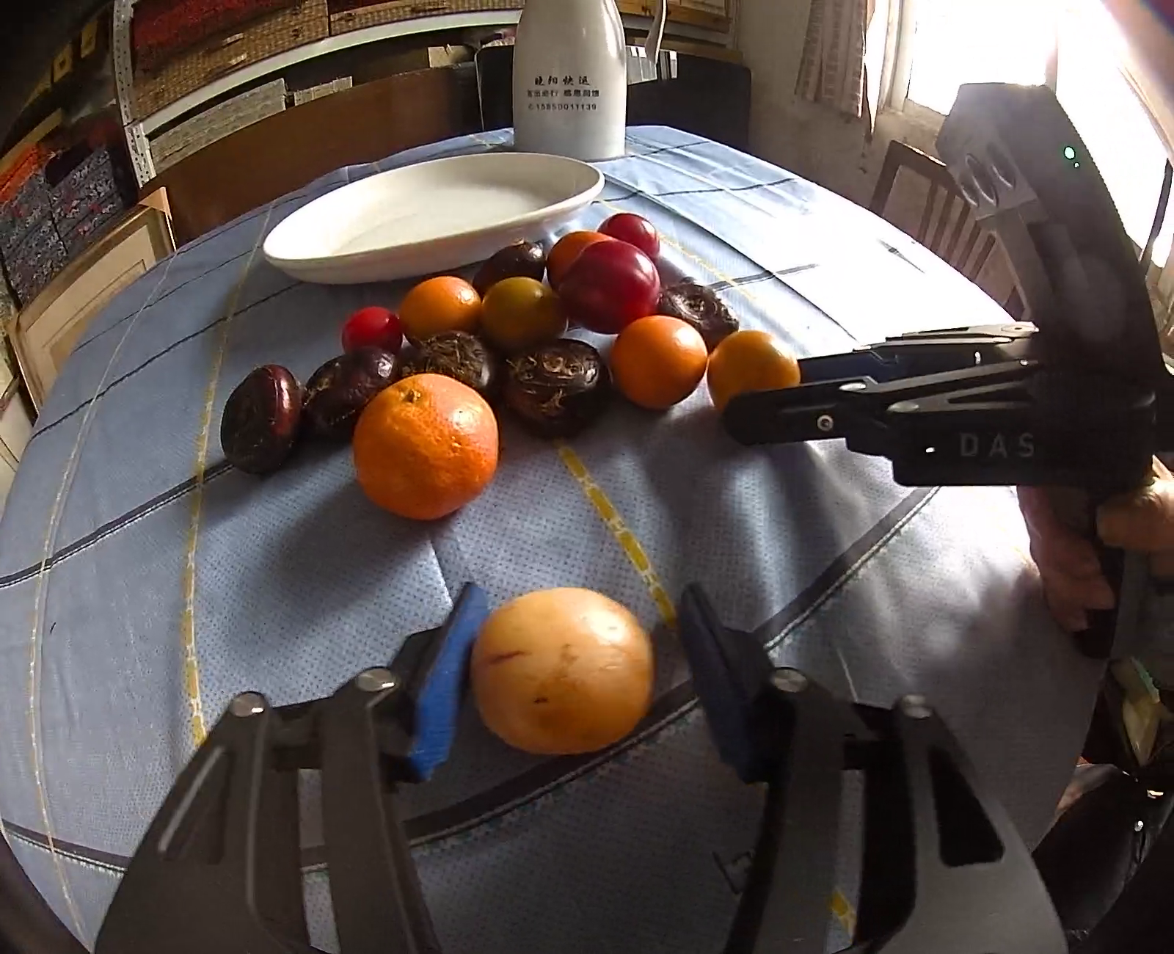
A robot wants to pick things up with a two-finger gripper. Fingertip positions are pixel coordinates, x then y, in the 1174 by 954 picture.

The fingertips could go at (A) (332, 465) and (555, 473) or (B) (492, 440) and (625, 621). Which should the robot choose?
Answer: A

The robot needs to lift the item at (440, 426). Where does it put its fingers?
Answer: [[336, 491], [535, 440]]

